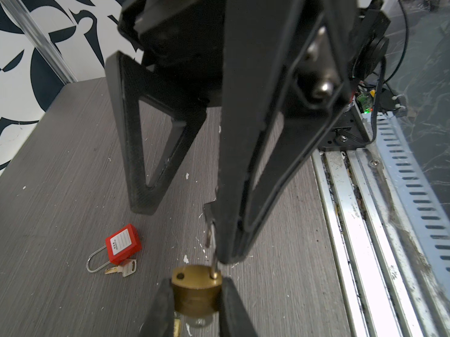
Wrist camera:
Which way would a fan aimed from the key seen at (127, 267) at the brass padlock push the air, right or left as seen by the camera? Right.
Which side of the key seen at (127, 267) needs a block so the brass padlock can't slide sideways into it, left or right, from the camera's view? Right.
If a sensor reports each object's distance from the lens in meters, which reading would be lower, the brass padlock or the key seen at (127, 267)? The brass padlock.
